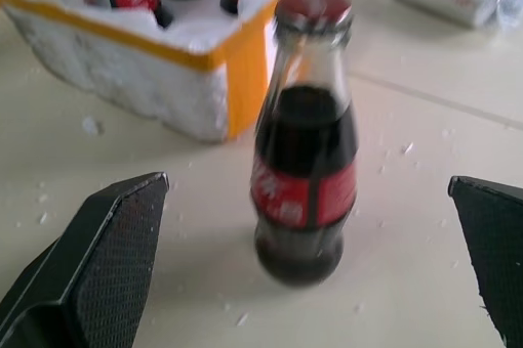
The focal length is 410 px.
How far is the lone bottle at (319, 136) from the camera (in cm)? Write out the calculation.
Physical size ≈ 4.5 cm
Edges: (256, 134), (357, 138)
Size in the image = sqrt((357 - 256)^2 + (138 - 134)^2) = 101 px
Distance = focal length * physical size / size in the image = 410 * 4.5 / 101 = 18.3 cm
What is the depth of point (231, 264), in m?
0.26
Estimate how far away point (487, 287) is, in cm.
8.6
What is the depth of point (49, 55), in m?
0.35
